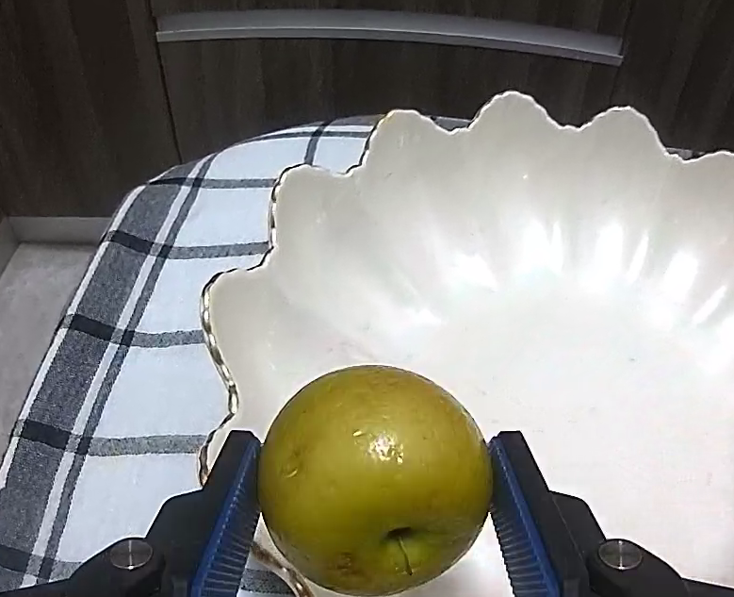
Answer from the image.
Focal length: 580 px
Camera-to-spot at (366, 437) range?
4.0 inches
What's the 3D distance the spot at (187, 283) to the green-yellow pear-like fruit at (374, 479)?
7.6 inches
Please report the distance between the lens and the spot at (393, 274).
9.8 inches
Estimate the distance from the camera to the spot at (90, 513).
7.5 inches
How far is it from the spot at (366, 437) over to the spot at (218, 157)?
10.7 inches
